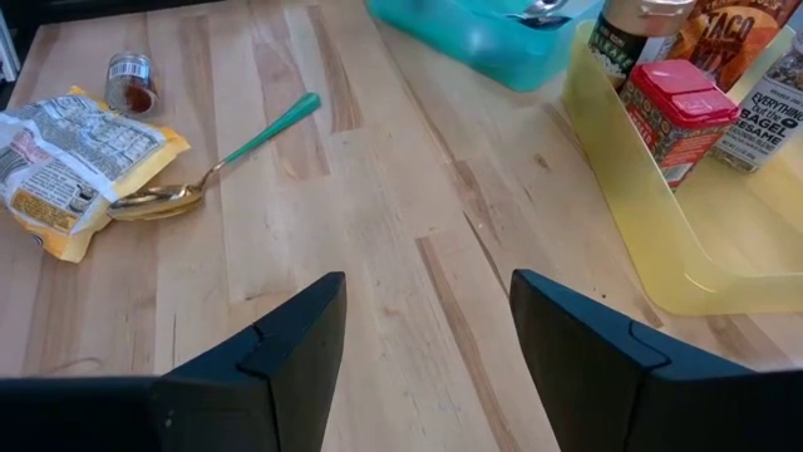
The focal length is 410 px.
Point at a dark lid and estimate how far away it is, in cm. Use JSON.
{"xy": [129, 78], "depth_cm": 36.5}
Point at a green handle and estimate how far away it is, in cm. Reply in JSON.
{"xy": [279, 124], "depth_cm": 36.8}
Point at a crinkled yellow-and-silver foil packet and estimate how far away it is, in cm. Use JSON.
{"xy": [69, 156], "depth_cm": 28.8}
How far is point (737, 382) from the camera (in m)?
0.049
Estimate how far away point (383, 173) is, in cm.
33.8
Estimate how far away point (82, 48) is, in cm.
44.3
